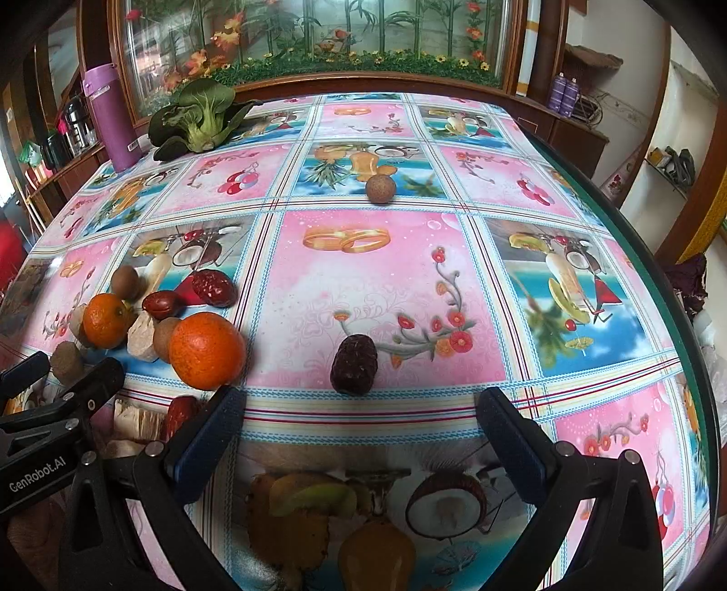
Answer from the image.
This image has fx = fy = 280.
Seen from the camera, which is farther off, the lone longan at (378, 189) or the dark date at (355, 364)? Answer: lone longan
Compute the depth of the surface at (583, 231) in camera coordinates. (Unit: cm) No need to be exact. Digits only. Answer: 20
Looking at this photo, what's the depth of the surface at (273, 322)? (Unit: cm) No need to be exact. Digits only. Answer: 14
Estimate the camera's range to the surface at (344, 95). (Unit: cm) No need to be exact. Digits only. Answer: 38
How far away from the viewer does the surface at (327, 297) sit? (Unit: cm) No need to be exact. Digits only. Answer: 15
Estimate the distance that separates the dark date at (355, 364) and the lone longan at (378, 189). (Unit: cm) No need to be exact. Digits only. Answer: 13
